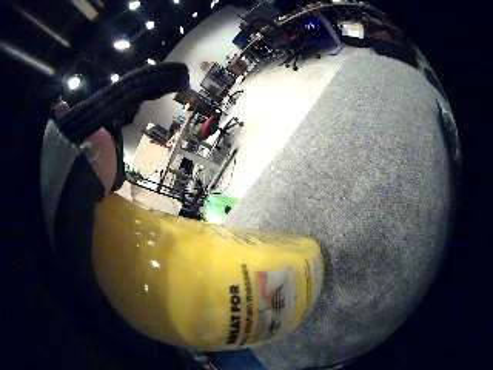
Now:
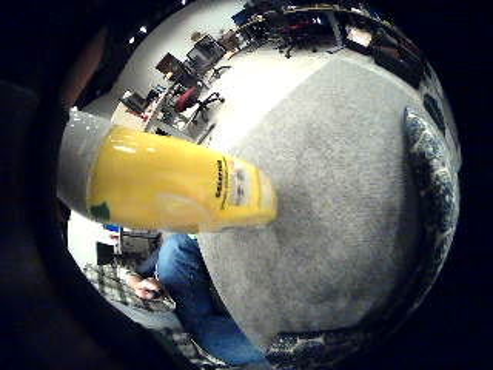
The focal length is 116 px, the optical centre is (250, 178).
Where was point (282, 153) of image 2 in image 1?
[324, 187]
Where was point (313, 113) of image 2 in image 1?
[352, 125]
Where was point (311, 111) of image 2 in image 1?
[350, 123]
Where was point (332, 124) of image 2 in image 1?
[378, 137]
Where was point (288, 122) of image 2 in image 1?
[324, 142]
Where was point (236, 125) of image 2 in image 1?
[258, 147]
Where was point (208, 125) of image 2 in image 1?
[231, 150]
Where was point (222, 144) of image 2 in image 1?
[247, 167]
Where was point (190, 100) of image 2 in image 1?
[211, 128]
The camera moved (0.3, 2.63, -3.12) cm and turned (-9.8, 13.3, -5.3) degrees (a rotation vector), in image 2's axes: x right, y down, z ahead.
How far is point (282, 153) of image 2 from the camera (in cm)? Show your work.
Same point in image 1: (324, 187)
Lens distortion: too large to triangulate
Estimated depth ≈ 13.7 cm
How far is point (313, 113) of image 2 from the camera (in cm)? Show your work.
Same point in image 1: (352, 125)
Lens distortion: too large to triangulate
Estimated depth ≈ 12.8 cm
